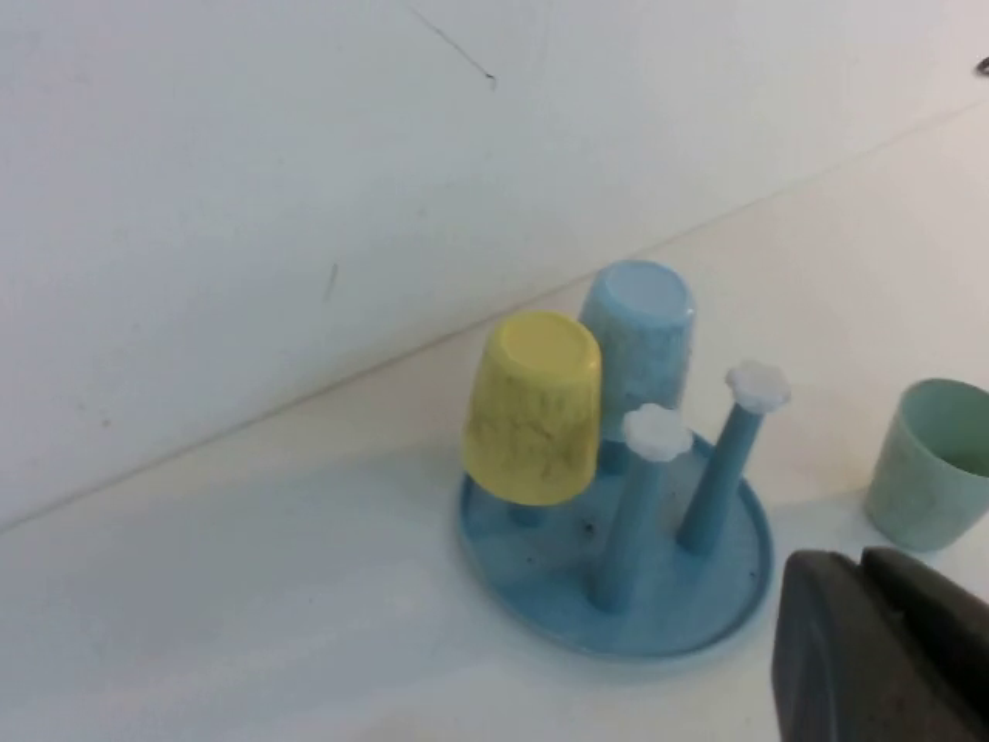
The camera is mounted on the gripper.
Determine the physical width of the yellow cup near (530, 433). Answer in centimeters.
The yellow cup near (530, 433): about 6.8 centimeters.

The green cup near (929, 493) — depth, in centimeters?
Its depth is about 54.5 centimeters.

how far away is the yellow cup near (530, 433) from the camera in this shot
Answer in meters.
Close to 0.465 meters.

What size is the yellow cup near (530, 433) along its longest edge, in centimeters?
Roughly 10.1 centimeters at its longest.

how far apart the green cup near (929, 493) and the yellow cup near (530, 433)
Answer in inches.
Looks like 9.9 inches.

